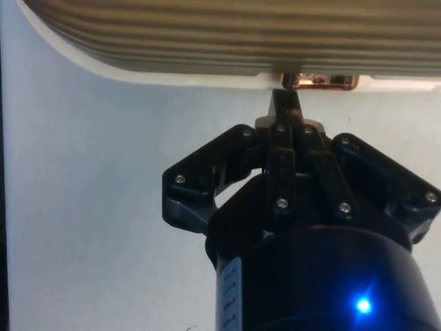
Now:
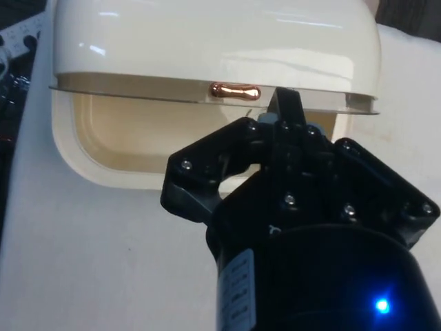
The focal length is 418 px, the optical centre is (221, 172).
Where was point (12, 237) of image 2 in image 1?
[16, 150]
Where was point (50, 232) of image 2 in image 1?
[68, 143]
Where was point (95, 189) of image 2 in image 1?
[124, 80]
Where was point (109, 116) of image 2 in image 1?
out of view
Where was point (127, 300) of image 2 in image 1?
[183, 236]
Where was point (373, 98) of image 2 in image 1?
out of view
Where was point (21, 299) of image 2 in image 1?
[44, 231]
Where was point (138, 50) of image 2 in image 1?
out of view
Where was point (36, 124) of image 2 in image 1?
out of view
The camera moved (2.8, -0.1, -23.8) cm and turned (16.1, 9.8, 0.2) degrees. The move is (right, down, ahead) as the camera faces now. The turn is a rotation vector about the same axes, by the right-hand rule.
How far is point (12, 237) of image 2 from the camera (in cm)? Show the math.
Same point in image 1: (16, 150)
Lens distortion: small
Without the rotation = (16, 150) rotated by (-16.1, -9.8, -0.2) degrees = (-89, 275)
Parallax in x = -89 - 12 = -101 px
Pixels from centre = -89 - 221 = -310 px
Depth = (focal length * move right - pixels from centre * move ahead) / parallax = (418 * 2.8 - (-310) * (-23.8)) / (-101) = (1170.4 - 7378) / (-101) = -6207.6 / (-101) = 61.5 cm
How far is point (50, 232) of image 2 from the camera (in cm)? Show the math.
Same point in image 1: (68, 143)
Lens distortion: small
Without the rotation = (68, 143) rotated by (-16.1, -9.8, -0.2) degrees = (-24, 265)
Parallax in x = -24 - 50 = -74 px
Pixels from centre = -24 - 221 = -245 px
Depth = (focal length * move right - pixels from centre * move ahead) / parallax = (418 * 2.8 - (-245) * (-23.8)) / (-74) = (1170.4 - 5831) / (-74) = -4660.6 / (-74) = 63.0 cm
